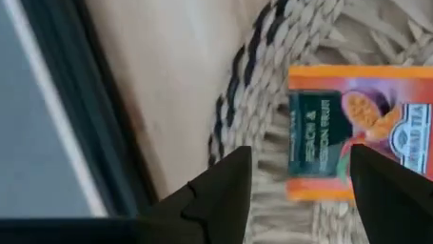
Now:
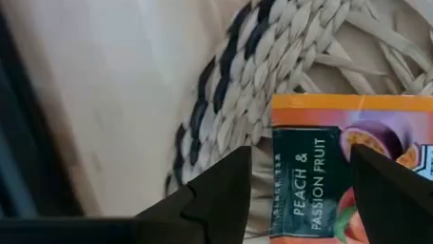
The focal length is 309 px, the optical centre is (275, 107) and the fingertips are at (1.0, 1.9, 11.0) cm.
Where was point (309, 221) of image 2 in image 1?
[318, 164]
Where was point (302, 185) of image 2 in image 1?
[312, 136]
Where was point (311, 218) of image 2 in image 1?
[319, 162]
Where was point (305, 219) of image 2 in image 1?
[315, 163]
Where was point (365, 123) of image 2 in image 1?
[361, 88]
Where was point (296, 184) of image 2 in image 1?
[308, 135]
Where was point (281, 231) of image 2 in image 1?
[295, 173]
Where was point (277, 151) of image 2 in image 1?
[292, 109]
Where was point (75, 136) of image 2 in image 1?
[141, 109]
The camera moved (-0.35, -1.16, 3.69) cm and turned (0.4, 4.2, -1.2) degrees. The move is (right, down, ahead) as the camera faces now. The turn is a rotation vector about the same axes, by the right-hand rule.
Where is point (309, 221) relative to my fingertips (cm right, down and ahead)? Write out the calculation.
Match in image 1: (318, 164)
Lens distortion: small
Corrected for the turn = (318, 164) rotated by (-0.4, -4.2, 1.2) degrees = (294, 166)
Shift in y = 166 − 221 = -55 px
Pixels from centre = 166 − 107 = 59 px
Depth = (focal length × move down − pixels from centre × move ahead) / shift = (309 × (-1.16) − 59 × 3.69) / (-55) = (-358.44 − 217.71) / (-55) = -576.15 / (-55) = 10.5 cm
Right of the camera = (x − centre x) × depth / focal length = (309 − 275) × 10.5 / 309 = 1.2 cm
Down from the camera = (y − centre y) × depth / focal length = (221 − 107) × 10.5 / 309 = 3.9 cm
From the fingertips = (right, down, depth) − fingertips = (1.2, 3.9, 10.5) − (1.0, 1.9, 11.0) = (0.2, 2.0, -0.5) cm
Would the fingertips close on that exact spot? maybe
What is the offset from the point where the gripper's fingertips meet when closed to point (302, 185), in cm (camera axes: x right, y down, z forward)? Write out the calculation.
Match in image 1: (312, 136)
Lens distortion: small
Corrected for the turn = (312, 136) rotated by (-0.4, -4.2, 1.2) degrees = (289, 139)
Shift in y = 139 − 185 = -46 px
Pixels from centre = 139 − 107 = 32 px
Depth = (focal length × move down − pixels from centre × move ahead) / shift = (309 × (-1.16) − 32 × 3.69) / (-46) = (-358.44 − 118.08) / (-46) = -476.52 / (-46) = 10.4 cm
Right of the camera = (x − centre x) × depth / focal length = (302 − 275) × 10.4 / 309 = 0.9 cm
Down from the camera = (y − centre y) × depth / focal length = (185 − 107) × 10.4 / 309 = 2.6 cm
From the fingertips = (right, down, depth) − fingertips = (0.9, 2.6, 10.4) − (1.0, 1.9, 11.0) = (-0.1, 0.7, -0.6) cm
Would the fingertips close on that exact spot? yes
